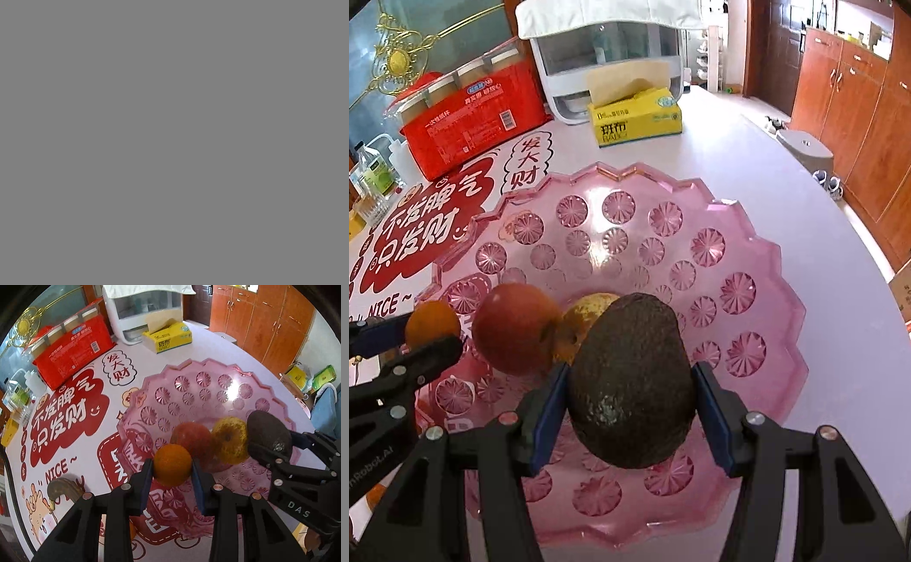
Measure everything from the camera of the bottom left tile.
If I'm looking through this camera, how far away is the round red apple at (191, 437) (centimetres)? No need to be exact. 16 centimetres from the camera.
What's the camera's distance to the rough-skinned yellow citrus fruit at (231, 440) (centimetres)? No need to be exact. I'd estimate 16 centimetres.
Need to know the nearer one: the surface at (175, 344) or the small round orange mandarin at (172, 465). The small round orange mandarin at (172, 465) is the nearer one.
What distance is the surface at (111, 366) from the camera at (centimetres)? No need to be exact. Around 33 centimetres.
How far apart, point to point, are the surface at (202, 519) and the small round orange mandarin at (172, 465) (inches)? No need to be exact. Somewhere around 3 inches.
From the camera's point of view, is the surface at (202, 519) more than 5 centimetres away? Yes.
